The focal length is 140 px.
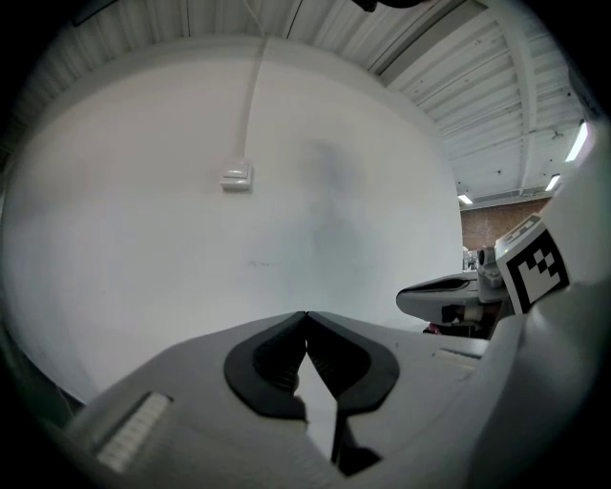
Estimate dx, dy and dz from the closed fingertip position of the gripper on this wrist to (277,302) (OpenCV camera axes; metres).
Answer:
(-0.091, 0.133, 0.313)

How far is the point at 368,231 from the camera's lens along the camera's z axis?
1.808ft

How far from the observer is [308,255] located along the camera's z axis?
0.463 meters

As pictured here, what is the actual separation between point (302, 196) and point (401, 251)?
0.544 m

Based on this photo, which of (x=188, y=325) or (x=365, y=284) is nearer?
(x=188, y=325)

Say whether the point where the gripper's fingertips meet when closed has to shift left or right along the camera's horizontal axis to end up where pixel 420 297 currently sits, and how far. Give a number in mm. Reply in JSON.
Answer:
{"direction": "right", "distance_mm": 115}

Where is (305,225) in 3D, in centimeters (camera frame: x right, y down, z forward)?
(0.3, -5.4, 46.2)

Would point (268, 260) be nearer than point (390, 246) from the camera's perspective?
Yes

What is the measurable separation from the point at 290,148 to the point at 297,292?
49.4 centimetres

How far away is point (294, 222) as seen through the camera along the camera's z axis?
0.451 meters

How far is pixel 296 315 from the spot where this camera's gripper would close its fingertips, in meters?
0.016

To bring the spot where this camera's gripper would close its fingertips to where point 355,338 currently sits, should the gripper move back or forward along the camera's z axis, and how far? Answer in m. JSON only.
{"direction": "back", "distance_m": 0.044}

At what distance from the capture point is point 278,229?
0.433 m

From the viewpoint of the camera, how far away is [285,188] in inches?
17.47

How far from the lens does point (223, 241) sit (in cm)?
37.9

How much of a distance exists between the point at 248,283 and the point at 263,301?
0.071m

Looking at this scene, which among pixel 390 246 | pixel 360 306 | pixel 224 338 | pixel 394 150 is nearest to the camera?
pixel 224 338

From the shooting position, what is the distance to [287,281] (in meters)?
0.437

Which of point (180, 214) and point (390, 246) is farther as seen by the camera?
point (390, 246)

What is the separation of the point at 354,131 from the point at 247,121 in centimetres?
47.6

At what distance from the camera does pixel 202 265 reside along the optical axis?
35.6 centimetres

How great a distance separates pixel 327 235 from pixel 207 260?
385 millimetres

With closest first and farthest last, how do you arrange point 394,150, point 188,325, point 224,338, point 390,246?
point 224,338 < point 188,325 < point 390,246 < point 394,150

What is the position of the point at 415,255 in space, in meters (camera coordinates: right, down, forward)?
(0.608, 0.071, 0.667)

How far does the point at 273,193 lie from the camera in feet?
1.412

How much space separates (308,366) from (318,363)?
37.9cm

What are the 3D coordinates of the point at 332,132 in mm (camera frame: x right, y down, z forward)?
(121, -468, 515)
